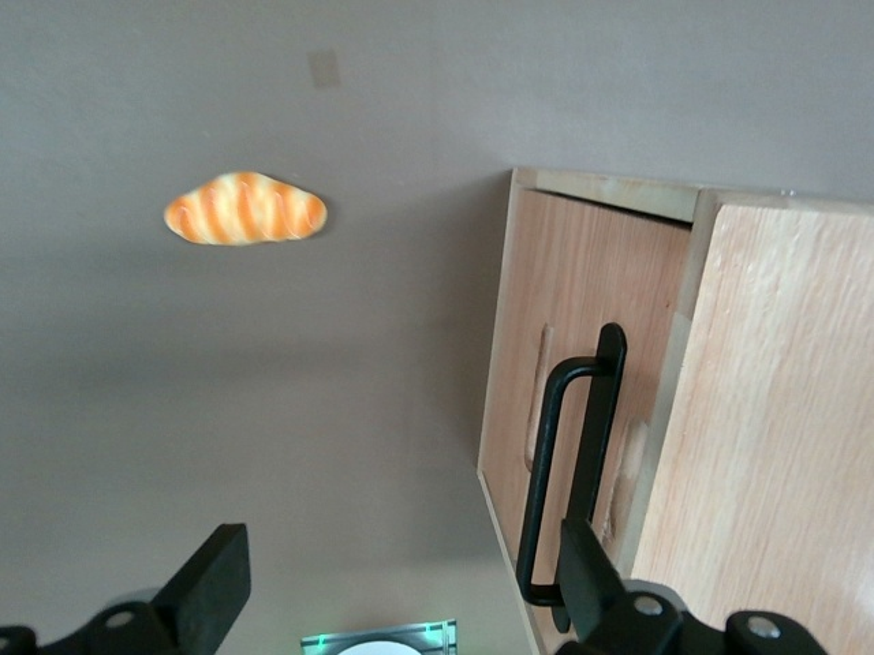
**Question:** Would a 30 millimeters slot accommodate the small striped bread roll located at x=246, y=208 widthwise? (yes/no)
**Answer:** no

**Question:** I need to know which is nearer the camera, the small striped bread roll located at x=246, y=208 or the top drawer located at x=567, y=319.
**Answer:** the top drawer

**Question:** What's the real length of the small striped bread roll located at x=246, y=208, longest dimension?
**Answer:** 136 millimeters

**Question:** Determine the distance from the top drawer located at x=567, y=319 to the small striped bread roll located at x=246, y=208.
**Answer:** 287 millimeters

